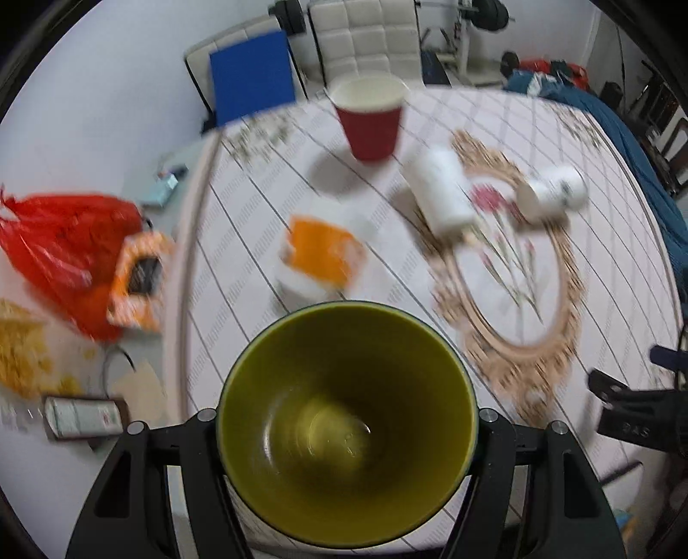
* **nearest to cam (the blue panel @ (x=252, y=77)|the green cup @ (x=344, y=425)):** the green cup
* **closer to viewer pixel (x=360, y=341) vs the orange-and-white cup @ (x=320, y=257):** pixel (x=360, y=341)
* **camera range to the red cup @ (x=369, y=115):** 226 mm
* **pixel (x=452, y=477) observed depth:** 61 mm
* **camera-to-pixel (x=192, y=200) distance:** 358 mm
